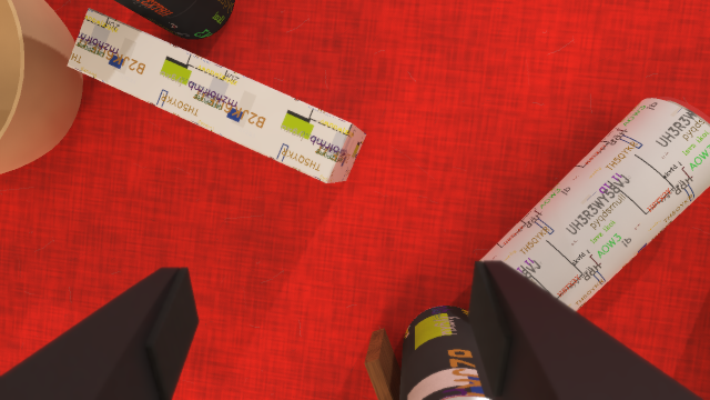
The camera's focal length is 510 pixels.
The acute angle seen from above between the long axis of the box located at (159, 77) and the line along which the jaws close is 25°.
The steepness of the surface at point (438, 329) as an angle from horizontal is 90°.
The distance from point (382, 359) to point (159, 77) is 182 millimetres.
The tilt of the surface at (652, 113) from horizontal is 57°.
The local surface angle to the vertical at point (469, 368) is 0°.
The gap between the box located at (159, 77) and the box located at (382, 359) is 93 millimetres.
